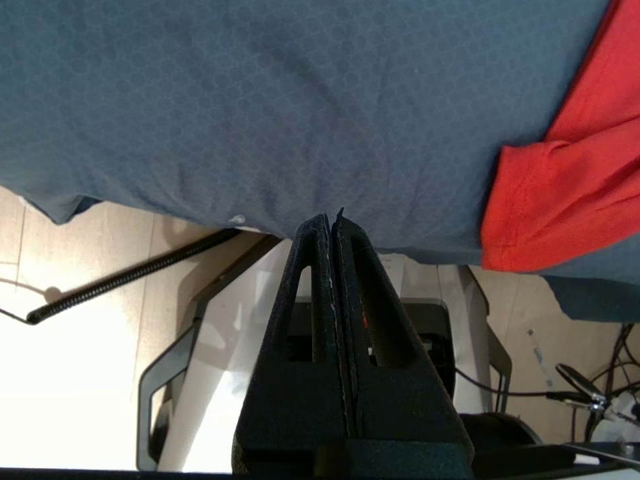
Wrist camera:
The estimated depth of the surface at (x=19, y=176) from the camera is twenty-five centimetres.
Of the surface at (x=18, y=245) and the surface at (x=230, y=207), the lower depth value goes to the surface at (x=230, y=207).
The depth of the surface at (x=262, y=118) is twenty-two centimetres.
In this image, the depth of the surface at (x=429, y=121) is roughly twenty-five centimetres.
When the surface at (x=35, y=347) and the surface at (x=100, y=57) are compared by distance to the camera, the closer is the surface at (x=100, y=57).
